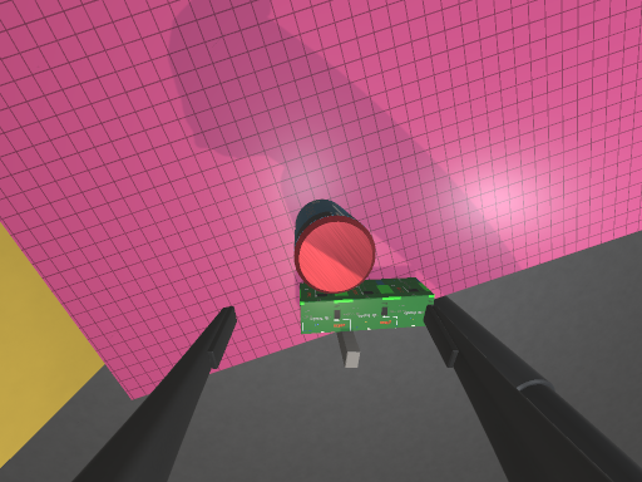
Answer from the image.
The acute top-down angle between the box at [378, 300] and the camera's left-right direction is 0 degrees.
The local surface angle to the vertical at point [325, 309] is 90 degrees.
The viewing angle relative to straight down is 17 degrees.
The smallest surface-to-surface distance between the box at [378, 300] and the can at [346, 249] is 4.5 centimetres.
